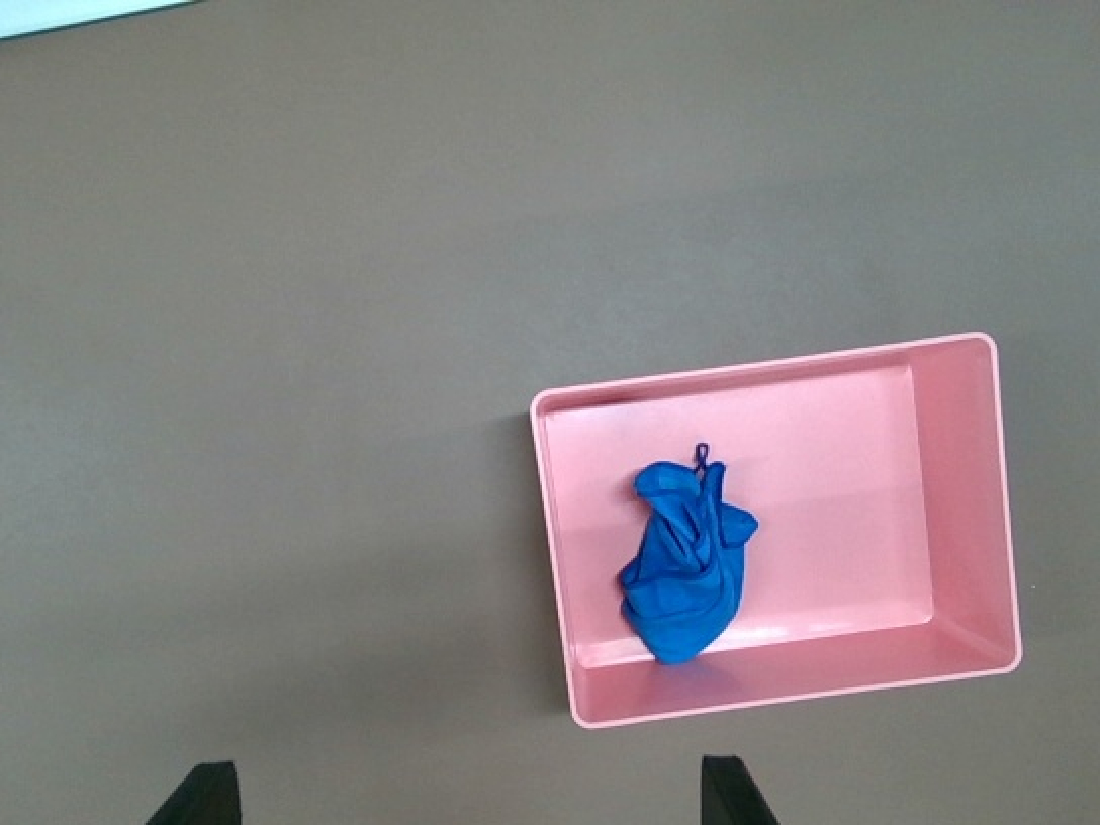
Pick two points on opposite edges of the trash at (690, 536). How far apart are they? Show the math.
True size ≈ 18.2 cm
Opposite edges: (671, 664), (704, 445)
Size in the image = √((704 - 671)² + (664 - 445)²) = 221 px
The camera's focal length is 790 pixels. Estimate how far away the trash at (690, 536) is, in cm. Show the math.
Depth = focal length · true size / size in the image = 790 · 18.2 / 221 = 65.1 cm
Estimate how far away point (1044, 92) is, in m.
0.606
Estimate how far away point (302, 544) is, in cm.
64.7
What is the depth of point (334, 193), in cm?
61.9
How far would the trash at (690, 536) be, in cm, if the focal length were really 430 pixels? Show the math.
Depth = focal length · true size / size in the image = 430 · 18.2 / 221 = 35.4 cm
